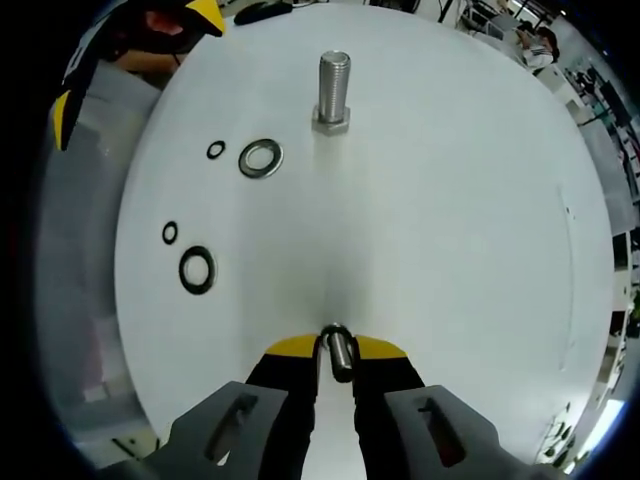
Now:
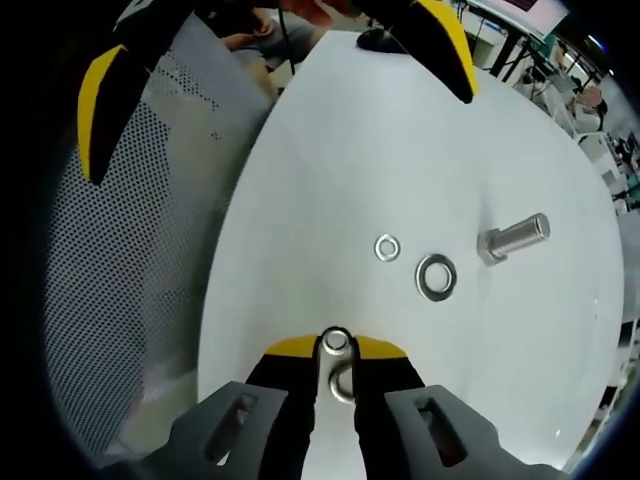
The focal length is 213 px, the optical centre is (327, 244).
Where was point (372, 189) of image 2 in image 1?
[211, 117]
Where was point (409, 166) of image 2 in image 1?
[244, 90]
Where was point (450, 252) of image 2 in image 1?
[277, 135]
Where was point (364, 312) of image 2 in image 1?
[200, 203]
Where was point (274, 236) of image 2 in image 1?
[150, 174]
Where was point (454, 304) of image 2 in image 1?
[286, 176]
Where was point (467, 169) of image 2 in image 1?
[307, 73]
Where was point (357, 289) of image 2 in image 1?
[195, 187]
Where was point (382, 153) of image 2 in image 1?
[224, 91]
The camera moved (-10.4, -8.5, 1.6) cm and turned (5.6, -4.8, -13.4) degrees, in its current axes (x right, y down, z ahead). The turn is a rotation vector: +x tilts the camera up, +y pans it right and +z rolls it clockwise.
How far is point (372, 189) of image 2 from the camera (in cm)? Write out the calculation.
Same point in image 1: (211, 117)
Lens distortion: too large to triangulate
Estimated depth: about 16.0 cm
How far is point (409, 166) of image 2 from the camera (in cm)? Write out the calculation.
Same point in image 1: (244, 90)
Lens distortion: too large to triangulate
Estimated depth: about 16.5 cm
